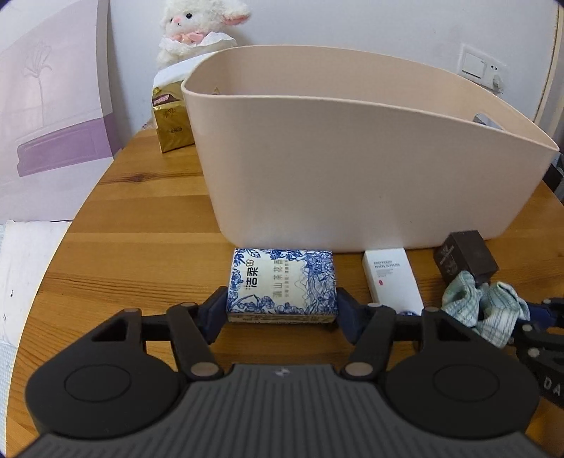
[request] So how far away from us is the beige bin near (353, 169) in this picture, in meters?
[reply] 0.121 m
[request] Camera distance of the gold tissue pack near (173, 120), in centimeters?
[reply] 26.9 cm
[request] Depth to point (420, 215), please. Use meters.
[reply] 0.150 m
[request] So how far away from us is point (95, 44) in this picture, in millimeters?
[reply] 311 mm
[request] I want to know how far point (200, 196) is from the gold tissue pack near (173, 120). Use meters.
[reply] 0.115 m
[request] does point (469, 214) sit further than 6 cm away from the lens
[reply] yes
